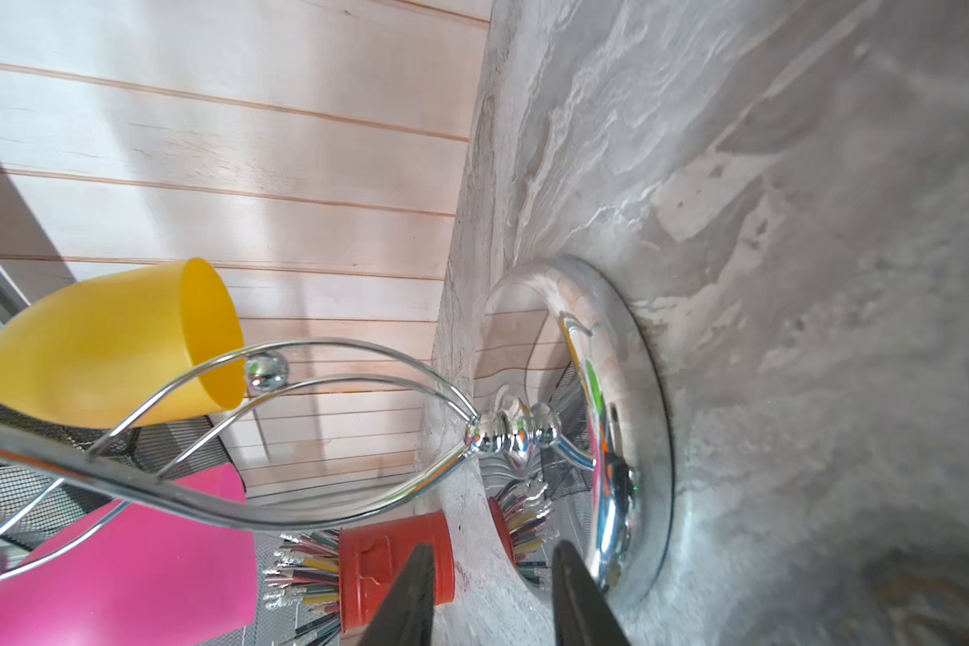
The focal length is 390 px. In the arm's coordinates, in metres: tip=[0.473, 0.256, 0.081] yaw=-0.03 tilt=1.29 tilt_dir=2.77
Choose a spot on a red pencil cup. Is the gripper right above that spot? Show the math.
Red pencil cup: pixel (376, 547)
Where the gripper would land: (695, 517)
Gap right in the picture ≈ -0.308 m
Gap up in the picture ≈ -0.189 m
Picture right, in the arm's axes = (cos(yaw), sin(yaw)) = (cos(-0.03), sin(-0.03)) = (1.000, -0.030)
Picture up, in the arm's axes = (-sin(yaw), cos(yaw)) = (0.030, 1.000)
Move = gap right × picture right + gap up × picture up = -0.308 × (1.000, -0.030) + (-0.189) × (0.030, 1.000) = (-0.314, -0.180) m
Goal = tip + move = (0.473, 0.256) + (-0.314, -0.180) = (0.159, 0.076) m
Distance to move = √((-0.314)² + (-0.180)²) = 0.362 m
Lined up (within 0.02 m)? 0.362 ≥ 0.02, so no
